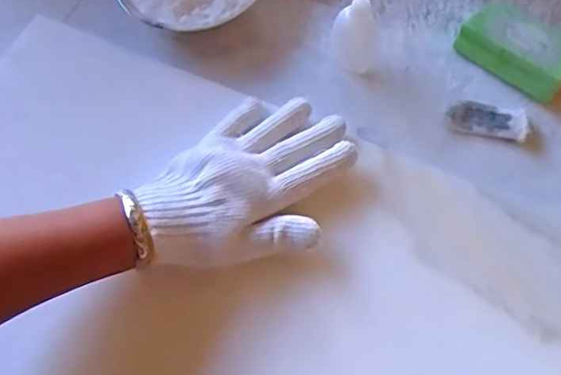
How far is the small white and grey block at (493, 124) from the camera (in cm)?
47.4
